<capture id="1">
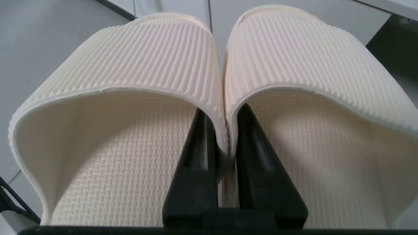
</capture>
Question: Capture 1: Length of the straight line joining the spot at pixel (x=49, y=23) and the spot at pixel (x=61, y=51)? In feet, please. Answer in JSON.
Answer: {"result_ft": 0.9}

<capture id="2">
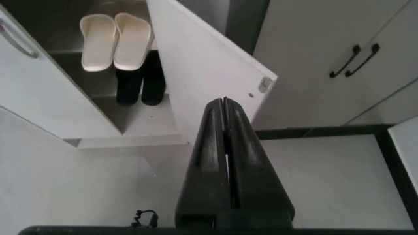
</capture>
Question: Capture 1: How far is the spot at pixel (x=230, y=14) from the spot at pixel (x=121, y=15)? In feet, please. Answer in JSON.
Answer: {"result_ft": 4.4}

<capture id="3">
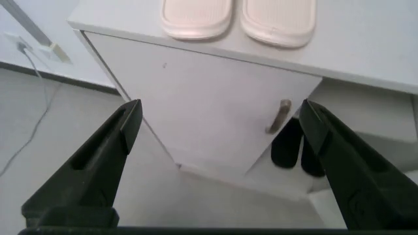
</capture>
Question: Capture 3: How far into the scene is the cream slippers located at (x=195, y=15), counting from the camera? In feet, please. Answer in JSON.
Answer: {"result_ft": 0.7}

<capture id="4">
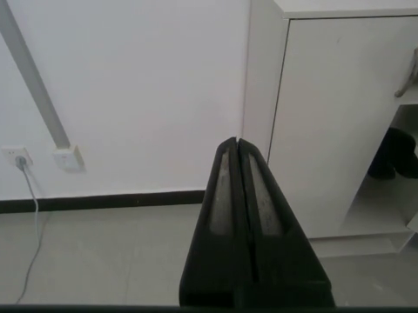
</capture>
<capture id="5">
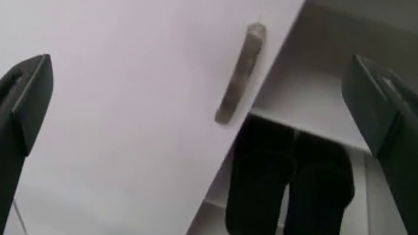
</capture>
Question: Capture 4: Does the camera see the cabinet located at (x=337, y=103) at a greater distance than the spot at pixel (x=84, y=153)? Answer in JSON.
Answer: {"result": false}

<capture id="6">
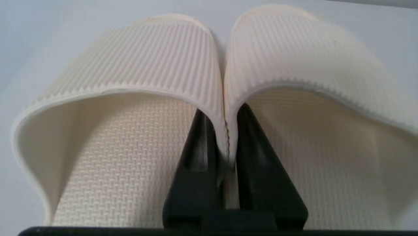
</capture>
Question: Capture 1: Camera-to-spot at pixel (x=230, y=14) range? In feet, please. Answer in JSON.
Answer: {"result_ft": 1.3}

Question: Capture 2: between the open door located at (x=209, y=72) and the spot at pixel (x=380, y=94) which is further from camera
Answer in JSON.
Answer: {"result": "spot at pixel (x=380, y=94)"}

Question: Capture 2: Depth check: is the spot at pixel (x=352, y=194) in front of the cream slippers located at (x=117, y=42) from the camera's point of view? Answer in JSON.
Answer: {"result": false}

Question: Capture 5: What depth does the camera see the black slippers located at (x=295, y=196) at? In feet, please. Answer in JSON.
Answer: {"result_ft": 2.1}

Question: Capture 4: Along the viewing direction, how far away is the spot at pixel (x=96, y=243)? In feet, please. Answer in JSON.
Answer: {"result_ft": 3.7}

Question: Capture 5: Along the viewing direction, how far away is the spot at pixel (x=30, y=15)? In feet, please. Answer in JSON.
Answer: {"result_ft": 1.0}

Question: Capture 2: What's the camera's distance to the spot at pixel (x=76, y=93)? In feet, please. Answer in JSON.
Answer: {"result_ft": 2.1}

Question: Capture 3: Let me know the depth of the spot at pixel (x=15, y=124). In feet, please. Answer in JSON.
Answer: {"result_ft": 3.8}

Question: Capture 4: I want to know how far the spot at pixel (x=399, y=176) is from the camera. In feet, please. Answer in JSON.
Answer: {"result_ft": 3.3}

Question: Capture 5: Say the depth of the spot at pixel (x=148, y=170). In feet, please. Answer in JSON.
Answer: {"result_ft": 1.5}

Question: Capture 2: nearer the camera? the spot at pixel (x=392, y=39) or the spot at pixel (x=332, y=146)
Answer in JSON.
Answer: {"result": "spot at pixel (x=392, y=39)"}

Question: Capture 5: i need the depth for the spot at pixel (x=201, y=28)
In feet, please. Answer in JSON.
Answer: {"result_ft": 0.9}

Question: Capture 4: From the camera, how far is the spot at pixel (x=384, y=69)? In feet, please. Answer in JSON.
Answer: {"result_ft": 1.8}

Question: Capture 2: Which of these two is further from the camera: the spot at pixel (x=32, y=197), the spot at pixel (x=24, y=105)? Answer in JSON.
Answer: {"result": "spot at pixel (x=32, y=197)"}

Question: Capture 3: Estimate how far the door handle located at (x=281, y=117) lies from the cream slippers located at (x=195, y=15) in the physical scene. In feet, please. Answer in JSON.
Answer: {"result_ft": 0.6}

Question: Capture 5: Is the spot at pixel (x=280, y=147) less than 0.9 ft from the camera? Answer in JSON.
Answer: {"result": false}

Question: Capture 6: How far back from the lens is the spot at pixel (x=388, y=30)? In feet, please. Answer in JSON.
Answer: {"result_ft": 0.6}

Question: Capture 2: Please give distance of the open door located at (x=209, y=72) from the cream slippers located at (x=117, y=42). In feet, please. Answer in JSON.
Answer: {"result_ft": 1.1}

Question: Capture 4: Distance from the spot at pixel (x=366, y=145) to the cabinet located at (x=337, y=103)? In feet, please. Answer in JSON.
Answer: {"result_ft": 0.5}

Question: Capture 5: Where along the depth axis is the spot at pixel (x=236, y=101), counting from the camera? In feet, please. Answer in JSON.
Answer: {"result_ft": 1.1}

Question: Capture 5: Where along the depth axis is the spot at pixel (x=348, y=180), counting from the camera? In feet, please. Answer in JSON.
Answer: {"result_ft": 2.1}

